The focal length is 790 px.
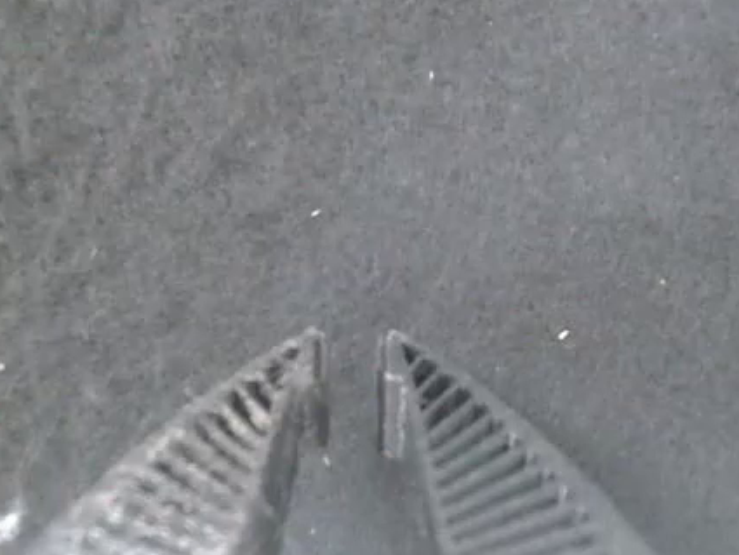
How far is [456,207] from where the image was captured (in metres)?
0.147

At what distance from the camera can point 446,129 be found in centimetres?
14.8

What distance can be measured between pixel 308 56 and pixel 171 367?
6.5cm

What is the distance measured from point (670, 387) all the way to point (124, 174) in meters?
0.110

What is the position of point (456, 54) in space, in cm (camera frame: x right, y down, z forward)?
(1.6, -4.2, 14.7)

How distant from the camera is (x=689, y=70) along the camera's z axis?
0.144 meters

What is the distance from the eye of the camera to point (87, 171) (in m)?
0.153

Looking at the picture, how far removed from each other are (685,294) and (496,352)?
36mm

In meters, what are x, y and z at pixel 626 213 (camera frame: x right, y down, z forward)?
(0.047, -0.012, 0.144)

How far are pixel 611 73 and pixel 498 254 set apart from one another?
3.9 cm

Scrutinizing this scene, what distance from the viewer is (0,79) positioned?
0.155m

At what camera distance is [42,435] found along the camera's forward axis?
6.10 inches

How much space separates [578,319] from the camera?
145 millimetres

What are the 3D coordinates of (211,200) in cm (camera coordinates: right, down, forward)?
(-3.0, -1.5, 15.2)

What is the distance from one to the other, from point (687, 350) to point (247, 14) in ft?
0.339

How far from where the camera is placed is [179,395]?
0.502 feet

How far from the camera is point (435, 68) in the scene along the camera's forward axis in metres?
0.148

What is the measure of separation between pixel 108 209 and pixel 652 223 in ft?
0.336
